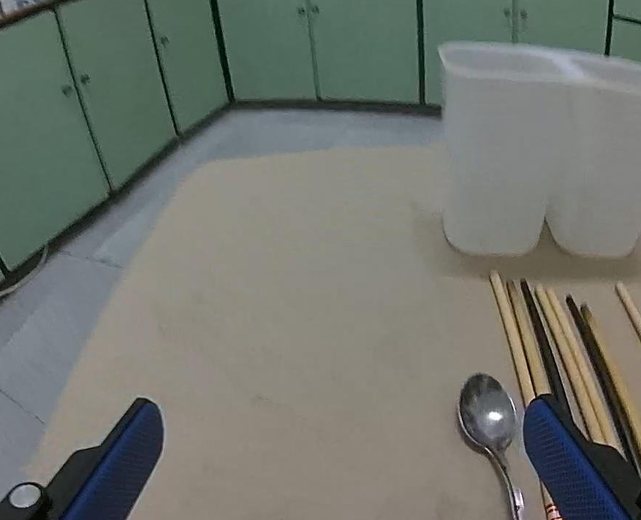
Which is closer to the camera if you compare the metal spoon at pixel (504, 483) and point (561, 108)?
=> The metal spoon at pixel (504, 483)
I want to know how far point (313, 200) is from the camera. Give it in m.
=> 0.354 m
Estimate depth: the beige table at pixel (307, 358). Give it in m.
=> 0.232 m
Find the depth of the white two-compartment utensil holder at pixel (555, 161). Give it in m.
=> 0.230 m
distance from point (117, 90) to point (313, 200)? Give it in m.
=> 1.377 m
